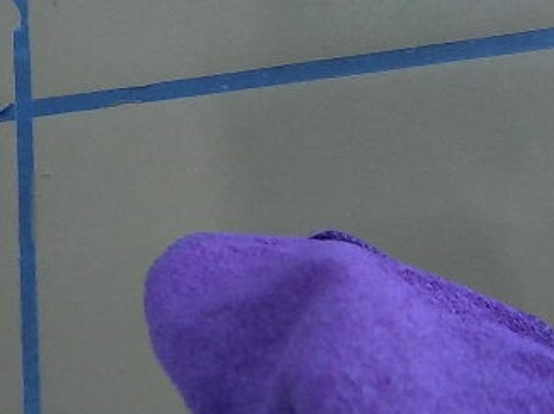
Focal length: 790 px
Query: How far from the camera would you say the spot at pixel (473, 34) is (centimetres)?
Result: 38.3
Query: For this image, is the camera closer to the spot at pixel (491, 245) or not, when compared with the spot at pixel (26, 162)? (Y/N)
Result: Y
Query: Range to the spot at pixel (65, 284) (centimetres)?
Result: 42.1
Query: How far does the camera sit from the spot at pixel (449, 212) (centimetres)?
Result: 37.9
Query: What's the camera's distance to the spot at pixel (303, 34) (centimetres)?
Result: 40.3
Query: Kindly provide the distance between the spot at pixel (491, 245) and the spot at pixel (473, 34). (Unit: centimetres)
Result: 10.5
